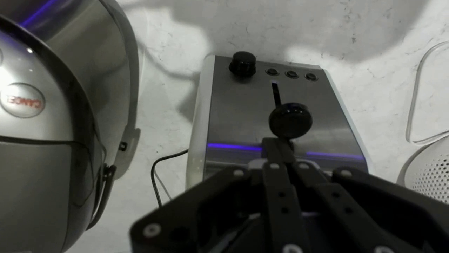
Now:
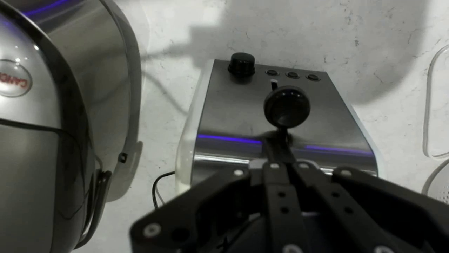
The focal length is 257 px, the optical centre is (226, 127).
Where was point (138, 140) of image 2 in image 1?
[136, 127]
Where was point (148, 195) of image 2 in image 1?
[146, 176]
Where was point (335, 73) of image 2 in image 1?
[331, 67]
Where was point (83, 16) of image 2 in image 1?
[84, 21]
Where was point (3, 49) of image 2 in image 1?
[16, 73]
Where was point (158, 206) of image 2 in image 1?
[157, 187]
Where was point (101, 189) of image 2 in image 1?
[108, 181]
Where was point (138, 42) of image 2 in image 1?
[135, 35]
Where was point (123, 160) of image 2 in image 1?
[123, 148]
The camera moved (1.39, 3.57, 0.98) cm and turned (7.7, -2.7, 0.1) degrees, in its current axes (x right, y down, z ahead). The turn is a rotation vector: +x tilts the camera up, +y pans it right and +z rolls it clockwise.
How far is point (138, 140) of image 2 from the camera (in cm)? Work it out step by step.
In image 1: (136, 127)
Lens distortion: small
Without the rotation = (136, 127) rotated by (-7.7, 2.7, -0.1) degrees = (149, 162)
Parallax in y = 162 - 140 = 22 px
Pixels from centre = 162 - 127 = 35 px
Depth = (focal length * move down - pixels from centre * move ahead) / parallax = (257 * 3.57 - 35 * 0.98) / 22 = (917.49 - 34.3) / 22 = 883.19 / 22 = 40.1 cm
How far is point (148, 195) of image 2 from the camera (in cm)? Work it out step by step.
In image 1: (146, 176)
Lens distortion: small
Without the rotation = (146, 176) rotated by (-7.7, 2.7, -0.1) degrees = (157, 212)
Parallax in y = 212 - 195 = 17 px
Pixels from centre = 212 - 127 = 85 px
Depth = (focal length * move down - pixels from centre * move ahead) / parallax = (257 * 3.57 - 85 * 0.98) / 17 = (917.49 - 83.3) / 17 = 834.19 / 17 = 49.1 cm
